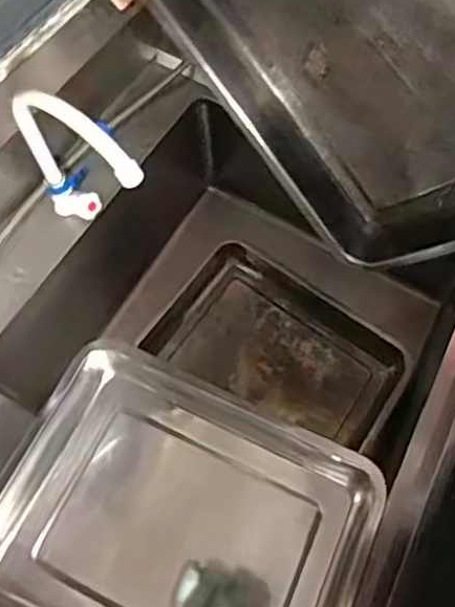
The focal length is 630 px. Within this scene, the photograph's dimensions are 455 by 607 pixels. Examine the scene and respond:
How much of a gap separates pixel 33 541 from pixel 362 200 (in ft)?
1.54

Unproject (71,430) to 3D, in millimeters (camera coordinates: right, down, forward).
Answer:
(-158, 122, 748)

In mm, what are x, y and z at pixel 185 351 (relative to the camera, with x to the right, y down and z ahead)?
(-62, 66, 1099)

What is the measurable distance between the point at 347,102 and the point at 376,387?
61.3 cm

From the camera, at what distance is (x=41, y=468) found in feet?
2.43

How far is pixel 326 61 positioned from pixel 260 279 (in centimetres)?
60.9

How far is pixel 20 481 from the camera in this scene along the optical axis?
0.73 meters

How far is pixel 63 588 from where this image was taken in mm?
715

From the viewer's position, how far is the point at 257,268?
1113 millimetres

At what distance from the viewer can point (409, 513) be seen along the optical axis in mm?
766

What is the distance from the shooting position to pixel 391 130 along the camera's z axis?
556 mm

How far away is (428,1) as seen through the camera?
0.48 m

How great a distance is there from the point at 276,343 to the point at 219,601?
0.53m

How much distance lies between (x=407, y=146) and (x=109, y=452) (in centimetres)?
45.4

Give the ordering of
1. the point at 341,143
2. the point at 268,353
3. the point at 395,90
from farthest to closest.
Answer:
1. the point at 268,353
2. the point at 341,143
3. the point at 395,90

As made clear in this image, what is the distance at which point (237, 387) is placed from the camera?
107.9cm

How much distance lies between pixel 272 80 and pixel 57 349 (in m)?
0.52

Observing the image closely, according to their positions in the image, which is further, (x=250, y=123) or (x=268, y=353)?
(x=268, y=353)

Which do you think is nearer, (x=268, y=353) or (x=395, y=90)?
(x=395, y=90)

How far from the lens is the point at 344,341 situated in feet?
3.52

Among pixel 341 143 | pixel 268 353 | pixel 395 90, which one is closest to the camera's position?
pixel 395 90

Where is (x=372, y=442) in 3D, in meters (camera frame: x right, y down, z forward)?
(0.240, 0.211, 1.069)
